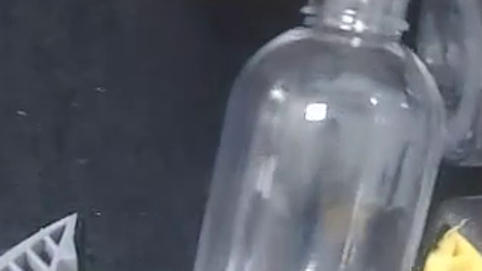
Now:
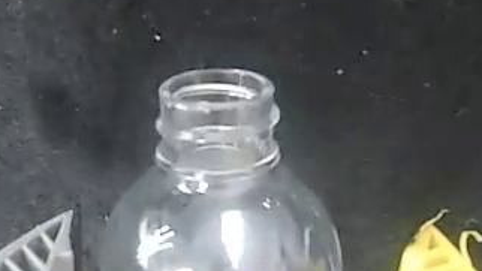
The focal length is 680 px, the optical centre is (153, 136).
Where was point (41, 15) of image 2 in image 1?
out of view
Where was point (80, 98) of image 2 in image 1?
out of view
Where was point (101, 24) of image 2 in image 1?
out of view
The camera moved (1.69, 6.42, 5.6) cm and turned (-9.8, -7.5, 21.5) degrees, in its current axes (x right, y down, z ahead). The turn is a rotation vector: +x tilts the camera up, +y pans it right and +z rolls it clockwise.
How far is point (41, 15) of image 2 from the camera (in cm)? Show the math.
In image 1: out of view, so can't triangulate
Depth by eye ≈ 13.0 cm
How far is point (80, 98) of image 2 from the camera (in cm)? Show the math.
In image 1: out of view, so can't triangulate
Depth by eye ≈ 13.5 cm
